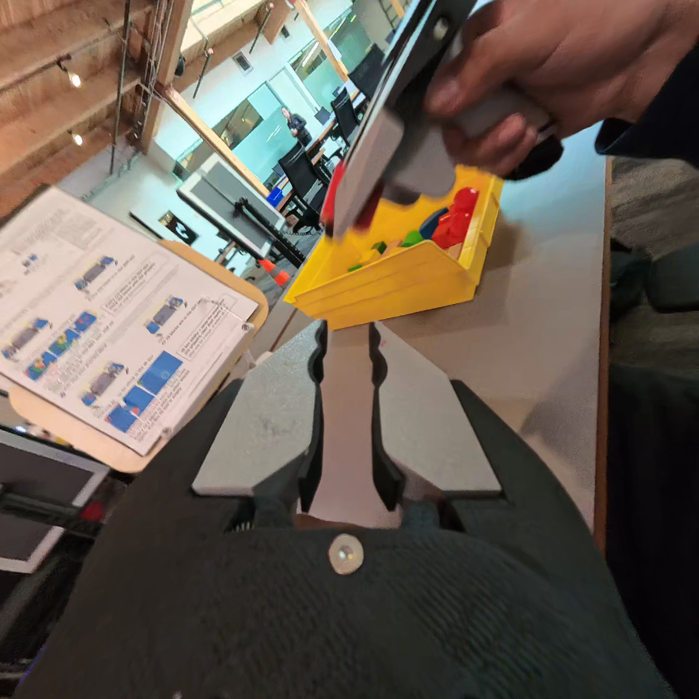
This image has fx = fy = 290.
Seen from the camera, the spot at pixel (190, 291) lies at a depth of 49.4 cm.
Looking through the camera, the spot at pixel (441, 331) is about 34.6 cm away.
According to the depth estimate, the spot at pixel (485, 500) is 6.2 cm from the camera.
